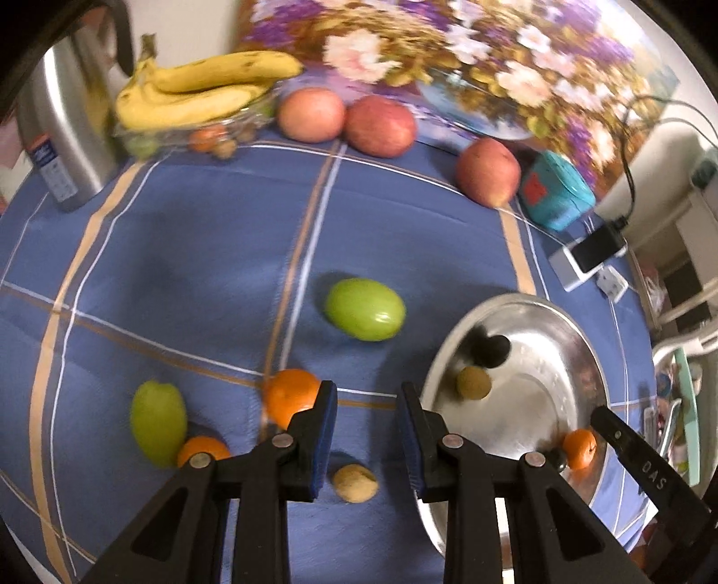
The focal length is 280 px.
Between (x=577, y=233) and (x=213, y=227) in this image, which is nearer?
(x=213, y=227)

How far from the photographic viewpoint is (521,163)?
29.6cm

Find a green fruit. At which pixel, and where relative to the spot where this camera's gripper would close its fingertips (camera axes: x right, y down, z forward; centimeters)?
(365,309), offset (0.1, -3.9, 3.2)

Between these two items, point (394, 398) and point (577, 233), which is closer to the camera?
point (394, 398)

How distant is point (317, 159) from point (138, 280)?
0.199 m

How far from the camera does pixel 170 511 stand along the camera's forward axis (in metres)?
0.044

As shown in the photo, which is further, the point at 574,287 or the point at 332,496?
the point at 574,287

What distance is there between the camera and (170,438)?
0.114 metres

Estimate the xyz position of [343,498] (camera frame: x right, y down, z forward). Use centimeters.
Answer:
(-1.2, 10.9, 13.7)

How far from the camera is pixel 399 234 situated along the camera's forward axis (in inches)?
8.88

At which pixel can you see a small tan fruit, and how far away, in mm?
[355, 483], 136 mm

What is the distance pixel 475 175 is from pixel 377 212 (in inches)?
4.65

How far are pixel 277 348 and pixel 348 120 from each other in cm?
23.7

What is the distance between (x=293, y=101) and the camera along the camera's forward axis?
0.679 feet

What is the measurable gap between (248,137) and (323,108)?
8.2 cm

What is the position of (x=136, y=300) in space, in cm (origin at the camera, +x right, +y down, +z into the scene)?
(-17.0, -1.2, 15.5)

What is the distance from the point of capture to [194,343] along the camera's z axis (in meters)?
0.158

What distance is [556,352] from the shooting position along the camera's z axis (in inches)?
8.57

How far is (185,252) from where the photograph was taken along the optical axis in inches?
6.97
